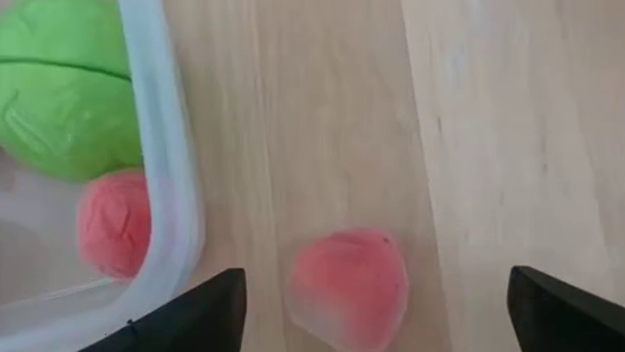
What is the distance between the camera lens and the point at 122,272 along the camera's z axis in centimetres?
12.2

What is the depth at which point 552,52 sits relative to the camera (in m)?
0.137

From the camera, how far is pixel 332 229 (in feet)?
0.447

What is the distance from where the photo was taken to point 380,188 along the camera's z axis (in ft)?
0.448

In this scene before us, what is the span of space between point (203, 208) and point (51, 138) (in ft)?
0.151

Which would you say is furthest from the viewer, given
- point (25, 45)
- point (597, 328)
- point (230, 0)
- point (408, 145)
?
point (230, 0)

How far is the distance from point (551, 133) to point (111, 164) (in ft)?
0.407

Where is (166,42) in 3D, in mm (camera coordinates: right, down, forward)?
(-31, -28, 99)

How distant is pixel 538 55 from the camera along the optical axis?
137mm

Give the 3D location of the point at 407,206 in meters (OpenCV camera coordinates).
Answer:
(0.028, 0.009, 0.134)

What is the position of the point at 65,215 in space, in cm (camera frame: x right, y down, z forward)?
(-8.1, 1.3, 15.2)

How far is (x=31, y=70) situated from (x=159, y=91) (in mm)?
43

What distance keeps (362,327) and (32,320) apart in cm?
10.7

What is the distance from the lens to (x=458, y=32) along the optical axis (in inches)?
5.64

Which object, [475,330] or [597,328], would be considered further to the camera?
[475,330]

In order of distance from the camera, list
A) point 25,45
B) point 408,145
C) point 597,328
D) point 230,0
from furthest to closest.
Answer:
point 230,0 → point 408,145 → point 25,45 → point 597,328

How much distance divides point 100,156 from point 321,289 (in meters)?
0.066

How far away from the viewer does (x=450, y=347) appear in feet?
0.405

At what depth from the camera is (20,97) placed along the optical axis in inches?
4.54

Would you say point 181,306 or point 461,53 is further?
point 461,53

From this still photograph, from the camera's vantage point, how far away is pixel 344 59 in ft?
0.484

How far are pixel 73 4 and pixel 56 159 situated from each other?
4.0 centimetres

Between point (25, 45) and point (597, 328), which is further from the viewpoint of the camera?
point (25, 45)
